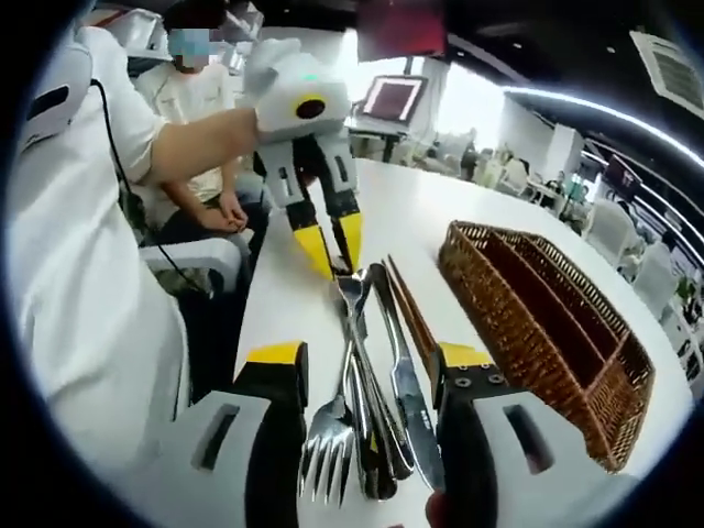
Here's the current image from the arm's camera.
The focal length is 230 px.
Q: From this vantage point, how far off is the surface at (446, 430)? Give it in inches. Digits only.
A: 2.4
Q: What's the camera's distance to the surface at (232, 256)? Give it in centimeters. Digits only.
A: 36.9
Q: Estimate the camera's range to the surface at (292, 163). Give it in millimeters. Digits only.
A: 176
